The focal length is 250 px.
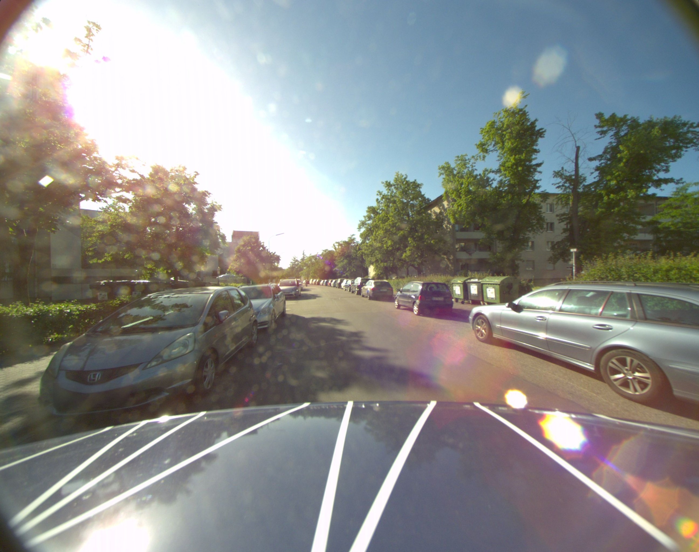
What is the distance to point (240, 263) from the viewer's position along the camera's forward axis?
30.0 m

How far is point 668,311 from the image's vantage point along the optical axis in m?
2.85

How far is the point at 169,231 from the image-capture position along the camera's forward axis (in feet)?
62.2

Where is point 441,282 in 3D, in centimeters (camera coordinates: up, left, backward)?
(-26, -622, -1689)

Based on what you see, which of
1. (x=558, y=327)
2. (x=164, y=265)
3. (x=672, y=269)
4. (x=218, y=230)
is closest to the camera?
(x=558, y=327)

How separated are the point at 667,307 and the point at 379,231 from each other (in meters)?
37.0

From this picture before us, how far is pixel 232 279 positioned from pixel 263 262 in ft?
23.9

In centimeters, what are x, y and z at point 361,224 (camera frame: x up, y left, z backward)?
(1053, -206, -4744)

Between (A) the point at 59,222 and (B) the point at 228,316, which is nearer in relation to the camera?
(B) the point at 228,316

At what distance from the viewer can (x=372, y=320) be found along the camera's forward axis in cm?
980

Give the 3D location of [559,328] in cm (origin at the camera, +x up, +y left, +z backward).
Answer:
(-80, -336, -396)

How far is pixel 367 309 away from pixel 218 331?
967 centimetres

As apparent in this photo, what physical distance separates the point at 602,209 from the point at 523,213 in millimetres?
5504

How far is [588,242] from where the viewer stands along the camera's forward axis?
20.1m

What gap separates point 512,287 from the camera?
1035 cm

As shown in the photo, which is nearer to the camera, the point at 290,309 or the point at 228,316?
the point at 228,316

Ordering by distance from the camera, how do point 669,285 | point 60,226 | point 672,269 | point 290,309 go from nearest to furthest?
point 669,285 < point 672,269 < point 60,226 < point 290,309

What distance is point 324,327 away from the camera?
338 inches

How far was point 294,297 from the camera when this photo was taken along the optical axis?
65.2 ft

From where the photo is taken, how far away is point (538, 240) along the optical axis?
115ft

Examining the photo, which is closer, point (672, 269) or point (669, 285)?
point (669, 285)

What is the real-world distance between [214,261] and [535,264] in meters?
79.8

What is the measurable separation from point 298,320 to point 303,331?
2315 mm
